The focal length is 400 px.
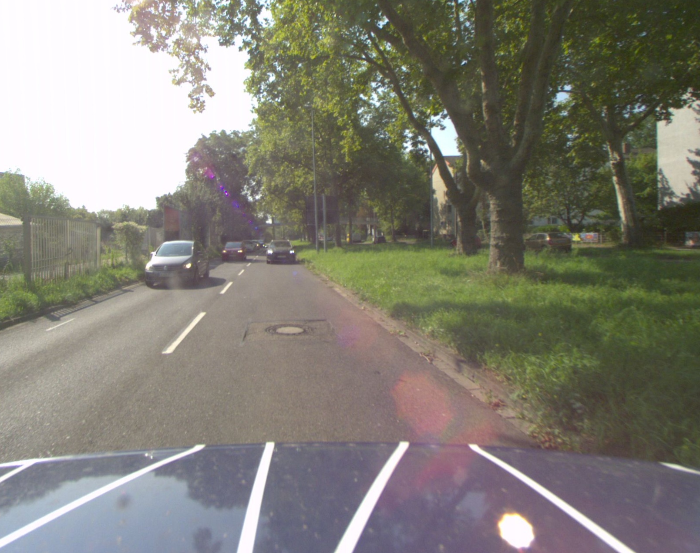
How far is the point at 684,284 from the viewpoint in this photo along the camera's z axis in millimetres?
10119

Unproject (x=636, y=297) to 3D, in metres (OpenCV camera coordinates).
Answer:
(5.18, 0.34, 8.81)

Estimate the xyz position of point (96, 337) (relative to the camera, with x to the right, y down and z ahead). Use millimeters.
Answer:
(-4523, 1115, 6373)

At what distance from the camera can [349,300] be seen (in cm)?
1128

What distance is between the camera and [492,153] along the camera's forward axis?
876cm

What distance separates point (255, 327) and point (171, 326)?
1678mm

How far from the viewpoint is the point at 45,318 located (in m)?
7.62

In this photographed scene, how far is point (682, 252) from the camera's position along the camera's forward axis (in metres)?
29.6

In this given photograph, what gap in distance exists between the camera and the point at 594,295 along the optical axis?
9.40m

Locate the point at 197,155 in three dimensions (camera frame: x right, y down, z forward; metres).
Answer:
(-18.13, -14.19, 42.97)

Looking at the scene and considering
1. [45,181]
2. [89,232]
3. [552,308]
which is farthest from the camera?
[45,181]

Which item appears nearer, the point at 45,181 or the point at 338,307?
the point at 338,307

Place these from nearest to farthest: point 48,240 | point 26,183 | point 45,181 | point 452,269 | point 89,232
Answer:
1. point 48,240
2. point 89,232
3. point 452,269
4. point 26,183
5. point 45,181

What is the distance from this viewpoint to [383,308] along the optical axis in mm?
8997

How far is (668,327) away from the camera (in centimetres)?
619

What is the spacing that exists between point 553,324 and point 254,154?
28082 millimetres

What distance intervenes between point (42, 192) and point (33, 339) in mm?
28480

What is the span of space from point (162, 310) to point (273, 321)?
2772 mm

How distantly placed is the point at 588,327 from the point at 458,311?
2140 millimetres

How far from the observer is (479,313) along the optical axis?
26.3 ft

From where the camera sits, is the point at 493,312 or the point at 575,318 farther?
the point at 493,312

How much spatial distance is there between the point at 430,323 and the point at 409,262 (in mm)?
13176

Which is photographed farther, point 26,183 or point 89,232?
point 26,183
